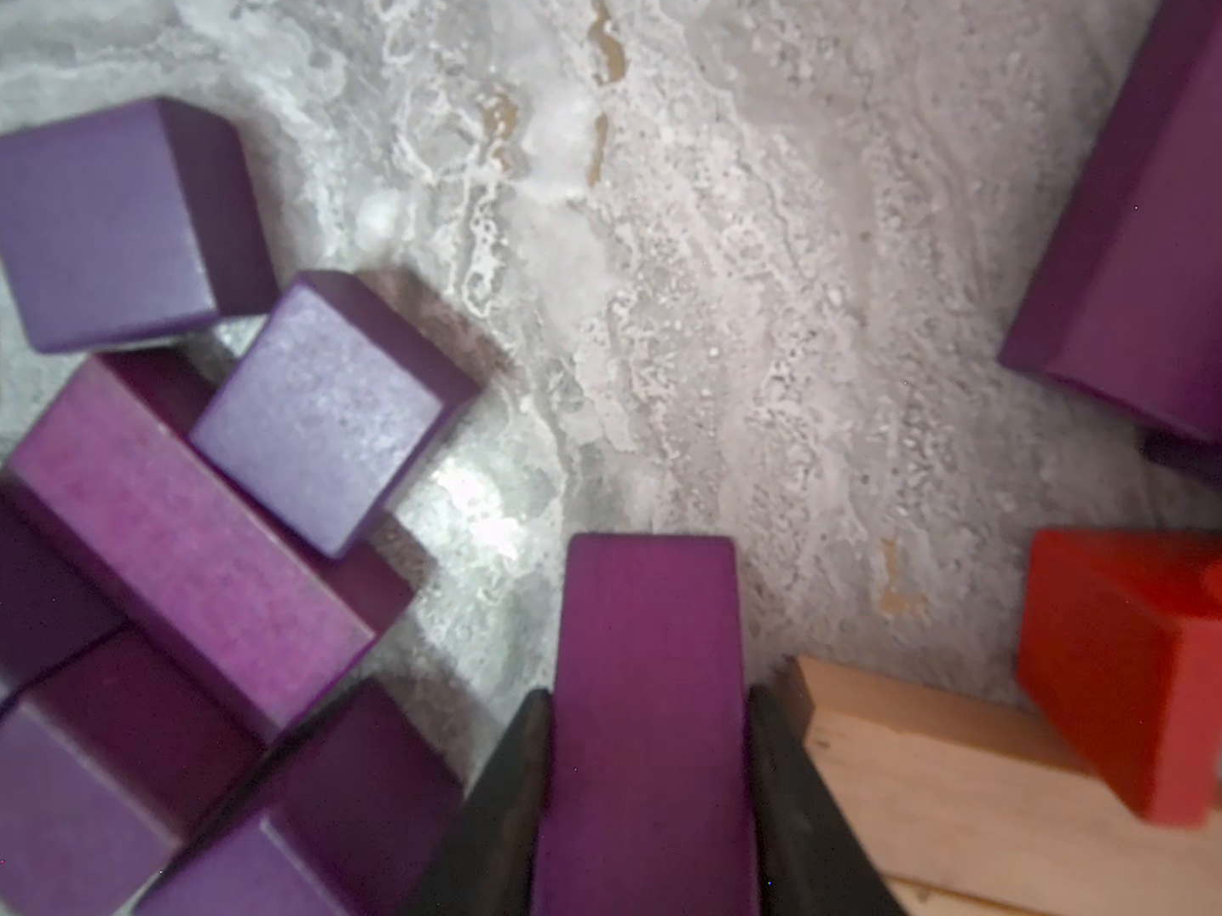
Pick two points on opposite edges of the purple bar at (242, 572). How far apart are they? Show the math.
Physical span ≈ 5.8 cm
Endpoints: (61, 393), (345, 673)
Span in pixels = √((345 − 61)² + (673 − 393)²) = 399 px
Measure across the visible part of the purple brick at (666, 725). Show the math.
Physical span ≈ 2.9 cm
Endpoints: (554, 725), (745, 725)
Span in pixels = 745 − 554 = 191 px
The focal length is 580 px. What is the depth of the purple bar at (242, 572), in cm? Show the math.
Depth = focal length × physical span ÷ span in pixels = 580 × 5.8 ÷ 399 = 8.4 cm
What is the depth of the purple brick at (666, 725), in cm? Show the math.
Depth = focal length × physical span ÷ span in pixels = 580 × 2.9 ÷ 191 = 8.8 cm
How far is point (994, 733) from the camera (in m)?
0.094
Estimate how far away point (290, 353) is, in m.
0.084
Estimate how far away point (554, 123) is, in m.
0.092
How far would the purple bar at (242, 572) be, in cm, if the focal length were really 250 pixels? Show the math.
Depth = focal length × physical span ÷ span in pixels = 250 × 5.8 ÷ 399 = 3.6 cm
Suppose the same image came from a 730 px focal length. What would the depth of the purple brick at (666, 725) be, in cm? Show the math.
Depth = focal length × physical span ÷ span in pixels = 730 × 2.9 ÷ 191 = 11.1 cm
